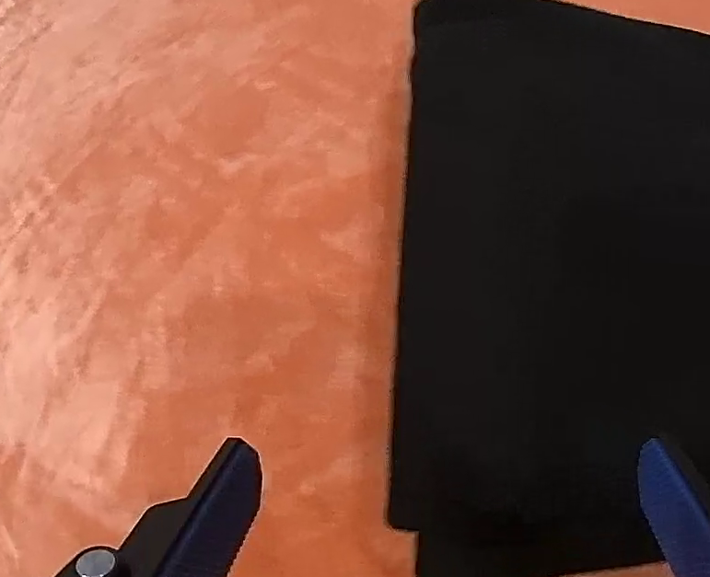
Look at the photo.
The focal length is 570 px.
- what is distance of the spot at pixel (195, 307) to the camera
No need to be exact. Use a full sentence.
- The camera's distance to the spot at pixel (195, 307) comes out to 11 inches.
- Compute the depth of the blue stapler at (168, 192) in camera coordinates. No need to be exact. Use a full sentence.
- This photo doesn't show any blue stapler.
